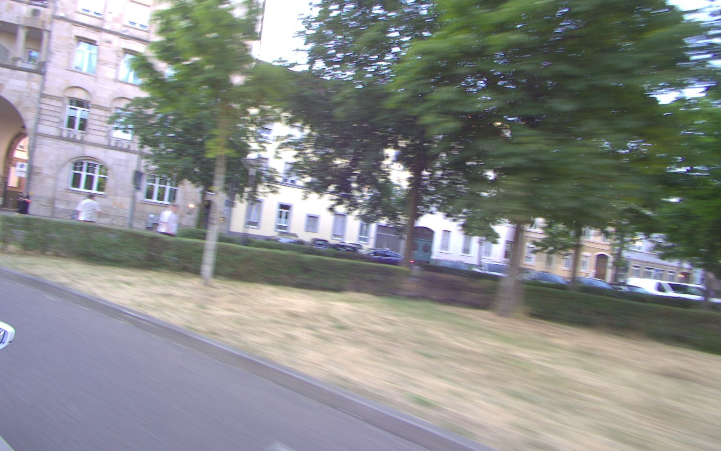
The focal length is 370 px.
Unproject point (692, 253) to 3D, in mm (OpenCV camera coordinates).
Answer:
(15372, 819, 17231)

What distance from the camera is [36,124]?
25.8 metres

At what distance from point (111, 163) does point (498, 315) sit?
29.5 m

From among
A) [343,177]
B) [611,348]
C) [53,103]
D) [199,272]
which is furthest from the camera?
[53,103]

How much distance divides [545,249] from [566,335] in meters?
29.9

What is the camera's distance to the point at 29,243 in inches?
314

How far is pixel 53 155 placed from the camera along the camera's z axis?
85.4 feet

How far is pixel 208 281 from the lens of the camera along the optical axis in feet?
23.1

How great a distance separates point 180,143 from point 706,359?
1624 centimetres

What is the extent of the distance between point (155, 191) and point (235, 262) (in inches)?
961

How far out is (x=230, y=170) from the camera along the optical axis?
1618 centimetres

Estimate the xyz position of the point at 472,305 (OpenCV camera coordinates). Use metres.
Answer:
(2.72, 1.65, 9.15)

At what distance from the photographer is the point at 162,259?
8365 millimetres

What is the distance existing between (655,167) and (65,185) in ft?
109

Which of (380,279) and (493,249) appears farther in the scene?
(493,249)

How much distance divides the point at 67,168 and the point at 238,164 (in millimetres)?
17918

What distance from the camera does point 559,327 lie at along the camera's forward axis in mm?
7932

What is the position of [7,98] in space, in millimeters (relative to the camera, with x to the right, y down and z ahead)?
(-24420, -9088, 25541)

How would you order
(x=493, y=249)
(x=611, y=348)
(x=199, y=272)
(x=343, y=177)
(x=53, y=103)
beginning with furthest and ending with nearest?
(x=493, y=249), (x=53, y=103), (x=343, y=177), (x=199, y=272), (x=611, y=348)

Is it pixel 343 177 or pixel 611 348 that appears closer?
pixel 611 348

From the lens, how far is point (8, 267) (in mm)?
6580

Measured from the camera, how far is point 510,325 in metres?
7.11
